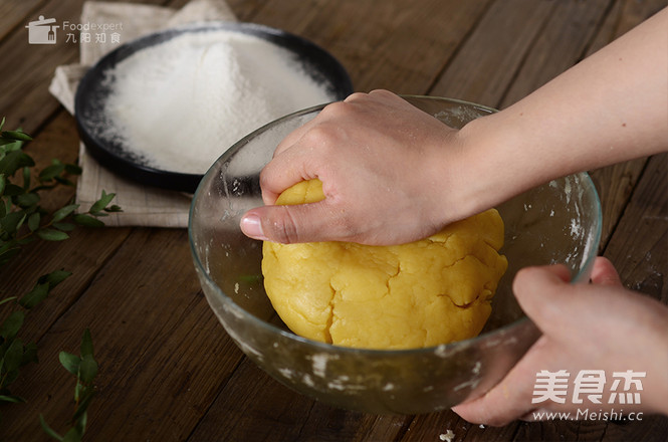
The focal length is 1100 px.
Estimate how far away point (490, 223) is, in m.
0.65
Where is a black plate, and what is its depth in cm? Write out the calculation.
Location: (102, 90)
Edges: (80, 133), (323, 50)
Size in the image = √((323 − 80)² + (133 − 50)²) = 257 px
True size ≈ 19.7 cm
Depth = focal length × true size ÷ size in the image = 1100 × 19.7 ÷ 257 = 84.3 cm
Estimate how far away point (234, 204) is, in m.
0.69
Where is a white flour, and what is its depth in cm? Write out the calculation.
Location: (204, 96)
Edges: (103, 131), (304, 72)
Size in the image = √((304 − 103)² + (131 − 72)²) = 209 px
True size ≈ 16.0 cm
Depth = focal length × true size ÷ size in the image = 1100 × 16.0 ÷ 209 = 84.2 cm
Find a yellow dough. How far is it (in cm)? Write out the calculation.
Location: (387, 284)
Edges: (264, 286), (499, 278)
Size in the image = √((499 − 264)² + (286 − 278)²) = 235 px
True size ≈ 13.3 cm
Depth = focal length × true size ÷ size in the image = 1100 × 13.3 ÷ 235 = 62.3 cm
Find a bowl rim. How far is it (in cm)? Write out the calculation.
Location: (378, 351)
Edges: (188, 239), (589, 269)
Size in the image = √((589 − 188)² + (269 − 239)²) = 402 px
True size ≈ 20.3 cm
Depth = focal length × true size ÷ size in the image = 1100 × 20.3 ÷ 402 = 55.5 cm
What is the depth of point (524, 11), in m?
0.97
